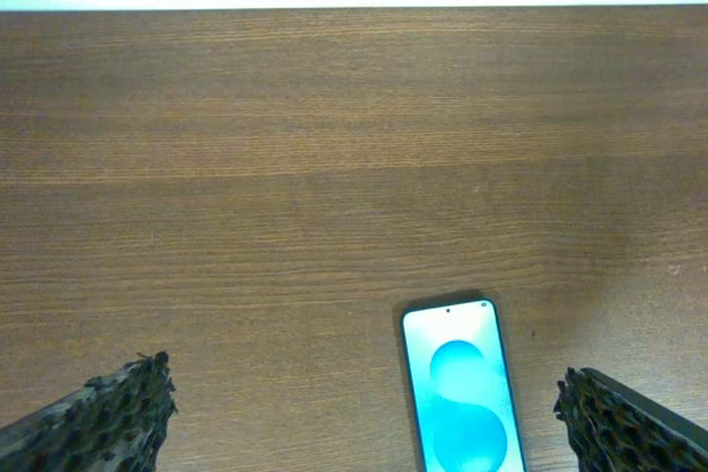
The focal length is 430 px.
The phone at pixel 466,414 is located 10.0in from the end effector's fingertips.
